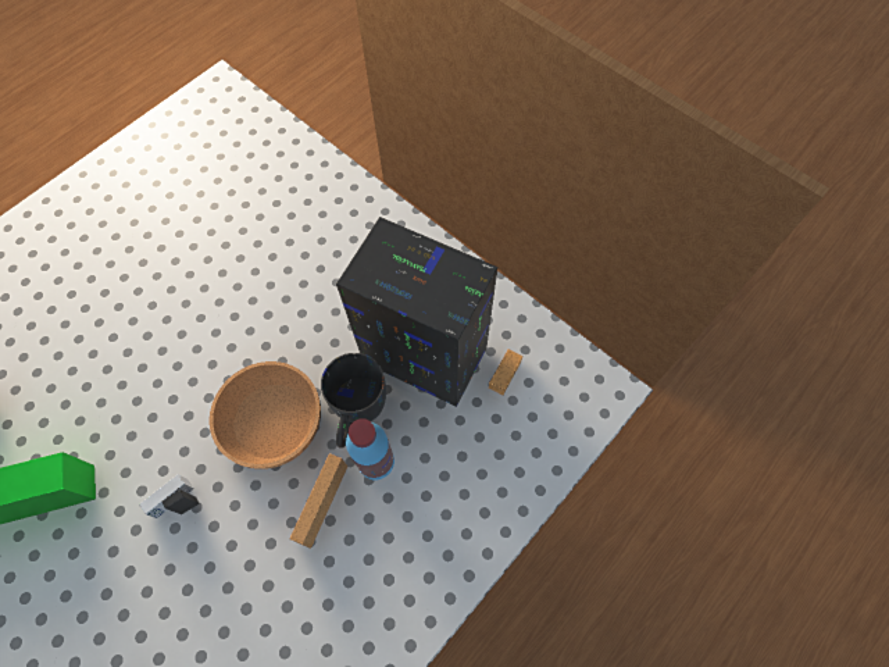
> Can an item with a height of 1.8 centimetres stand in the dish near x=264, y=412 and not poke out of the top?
Yes
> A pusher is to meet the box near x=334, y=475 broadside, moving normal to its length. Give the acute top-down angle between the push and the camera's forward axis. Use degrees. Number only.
69
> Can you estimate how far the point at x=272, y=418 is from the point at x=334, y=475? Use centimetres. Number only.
14.0
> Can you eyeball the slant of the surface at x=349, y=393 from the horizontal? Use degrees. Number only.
0
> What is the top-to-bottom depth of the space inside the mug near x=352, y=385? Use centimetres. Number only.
7.2
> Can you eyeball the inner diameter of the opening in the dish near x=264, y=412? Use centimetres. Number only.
13.6
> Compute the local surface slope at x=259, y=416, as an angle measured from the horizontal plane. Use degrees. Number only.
0
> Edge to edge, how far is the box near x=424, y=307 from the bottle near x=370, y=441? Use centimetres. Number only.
9.1
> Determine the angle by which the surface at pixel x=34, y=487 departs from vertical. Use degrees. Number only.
89
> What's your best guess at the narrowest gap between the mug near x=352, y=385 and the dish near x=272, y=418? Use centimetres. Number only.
1.0
